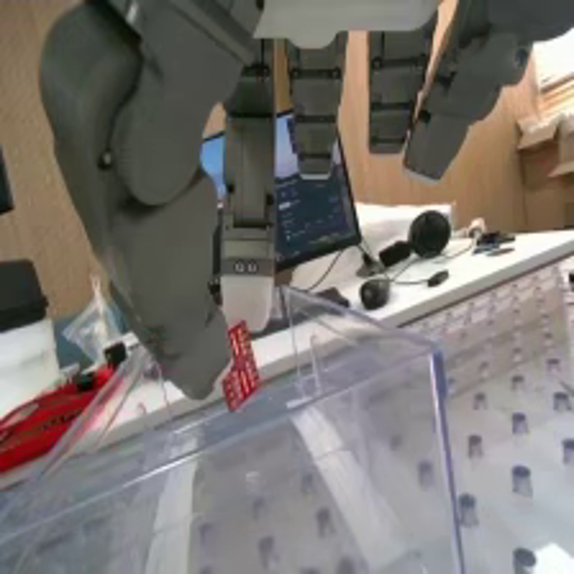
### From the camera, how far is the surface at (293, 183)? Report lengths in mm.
roughly 967mm

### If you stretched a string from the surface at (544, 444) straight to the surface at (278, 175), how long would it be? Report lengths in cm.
roughly 88.0cm

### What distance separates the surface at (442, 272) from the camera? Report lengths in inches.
roughly 29.3in

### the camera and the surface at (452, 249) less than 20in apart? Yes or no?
no

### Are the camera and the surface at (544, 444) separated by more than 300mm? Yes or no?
no

